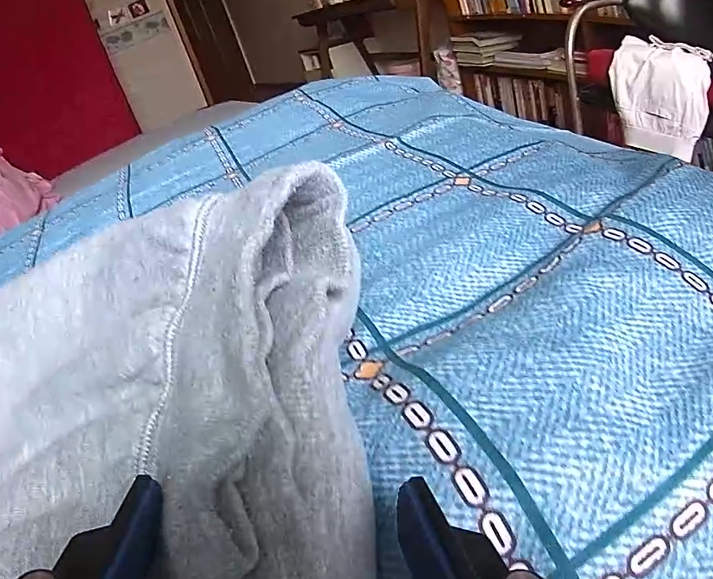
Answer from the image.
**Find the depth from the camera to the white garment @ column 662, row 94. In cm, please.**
Estimated at 81.5 centimetres.

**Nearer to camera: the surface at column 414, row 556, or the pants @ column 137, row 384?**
The surface at column 414, row 556, it seems.

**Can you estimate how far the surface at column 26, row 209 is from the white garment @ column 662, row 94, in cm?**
It comes to 183.6 centimetres.

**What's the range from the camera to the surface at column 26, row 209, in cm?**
The camera is 141.8 centimetres from the surface at column 26, row 209.

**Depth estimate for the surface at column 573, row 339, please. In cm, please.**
The depth is 15.0 centimetres.

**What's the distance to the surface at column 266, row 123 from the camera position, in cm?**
Maybe 56.5 centimetres.

